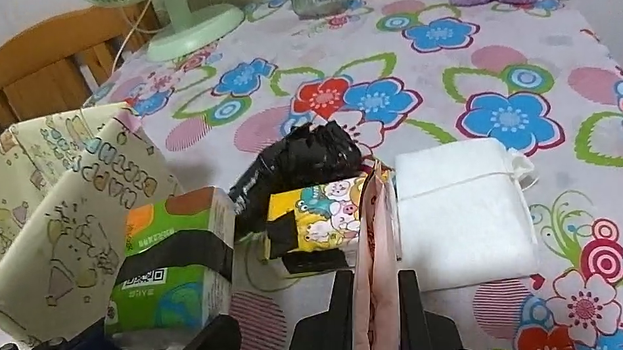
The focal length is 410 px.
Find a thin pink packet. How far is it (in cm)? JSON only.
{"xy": [376, 323], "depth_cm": 8.8}
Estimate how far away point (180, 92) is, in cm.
44.0
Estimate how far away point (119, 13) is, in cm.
64.5
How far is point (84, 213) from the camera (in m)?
0.181
